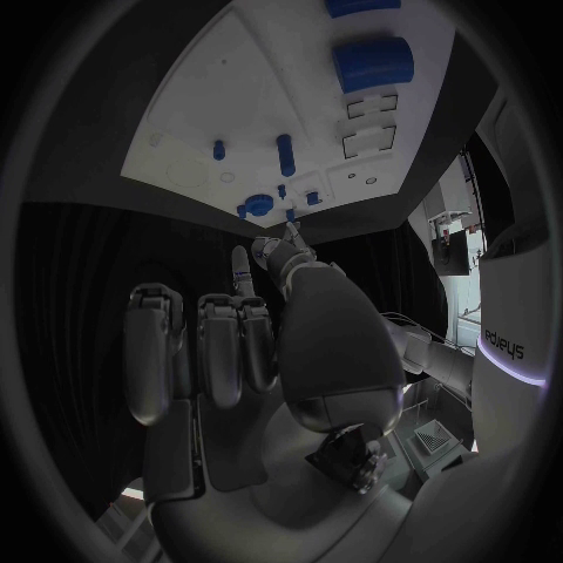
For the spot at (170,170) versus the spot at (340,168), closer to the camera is the spot at (170,170).
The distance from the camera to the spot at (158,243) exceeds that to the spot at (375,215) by 0.140 meters.
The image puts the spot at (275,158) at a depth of 0.183 meters.
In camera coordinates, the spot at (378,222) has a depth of 0.530 meters.
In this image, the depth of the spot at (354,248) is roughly 1.128 meters.
